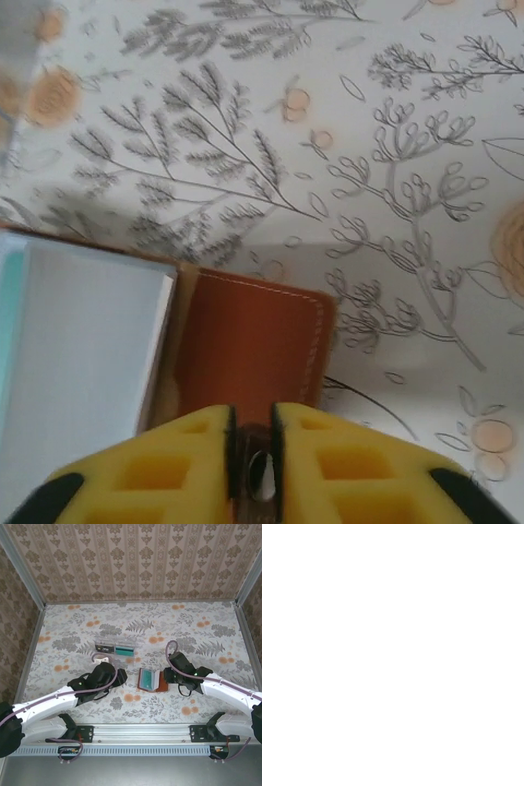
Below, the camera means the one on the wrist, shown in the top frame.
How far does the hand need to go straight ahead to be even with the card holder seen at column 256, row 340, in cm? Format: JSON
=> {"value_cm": 5.3}
